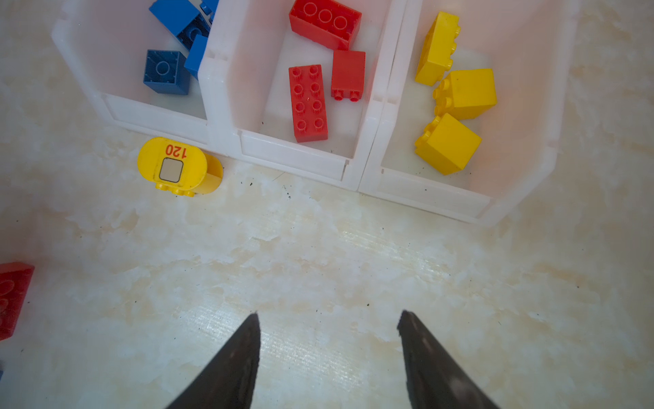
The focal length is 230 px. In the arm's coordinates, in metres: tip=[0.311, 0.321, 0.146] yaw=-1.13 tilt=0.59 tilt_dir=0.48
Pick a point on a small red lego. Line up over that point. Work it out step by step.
Small red lego: at (305, 77)
Where the gripper would land: (330, 267)
Offset right in the image: about -0.022 m
Offset up in the image: about 0.169 m
Image right, in the arm's axes = (cos(yaw), sin(yaw)) = (cos(-1.13), sin(-1.13)) = (0.427, -0.904)
Image up, in the arm's axes = (-sin(yaw), cos(yaw)) = (0.904, 0.427)
Move = offset right * image right + offset up * image up = -0.022 * (0.427, -0.904) + 0.169 * (0.904, 0.427) = (0.143, 0.092) m
Goal = tip + move = (0.311, 0.321) + (0.143, 0.092) = (0.454, 0.413) m
Distance to move = sqrt(0.143^2 + 0.092^2) = 0.170 m
Lined up before moving (within 0.02 m)? 0.170 >= 0.02, so no
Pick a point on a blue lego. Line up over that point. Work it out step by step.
Blue lego: at (166, 77)
Where the gripper would land: (330, 267)
Offset right in the image: about -0.156 m
Offset up in the image: about 0.172 m
Image right, in the arm's axes = (cos(yaw), sin(yaw)) = (cos(-1.13), sin(-1.13)) = (0.427, -0.904)
Image up, in the arm's axes = (-sin(yaw), cos(yaw)) = (0.904, 0.427)
Move = offset right * image right + offset up * image up = -0.156 * (0.427, -0.904) + 0.172 * (0.904, 0.427) = (0.089, 0.214) m
Goal = tip + move = (0.311, 0.321) + (0.089, 0.214) = (0.400, 0.535) m
Distance to move = sqrt(0.089^2 + 0.214^2) = 0.232 m
Lined up before moving (within 0.02 m)? 0.232 >= 0.02, so no
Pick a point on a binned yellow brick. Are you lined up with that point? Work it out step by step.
Binned yellow brick: at (448, 144)
Where the gripper would land: (330, 267)
Offset right in the image: about 0.104 m
Offset up in the image: about 0.103 m
Image right, in the arm's axes = (cos(yaw), sin(yaw)) = (cos(-1.13), sin(-1.13)) = (0.427, -0.904)
Image up, in the arm's axes = (-sin(yaw), cos(yaw)) = (0.904, 0.427)
Move = offset right * image right + offset up * image up = 0.104 * (0.427, -0.904) + 0.103 * (0.904, 0.427) = (0.138, -0.050) m
Goal = tip + move = (0.311, 0.321) + (0.138, -0.050) = (0.449, 0.271) m
Distance to move = sqrt(0.138^2 + (-0.050)^2) = 0.147 m
Lined up (within 0.02 m)? 0.147 >= 0.02, so no
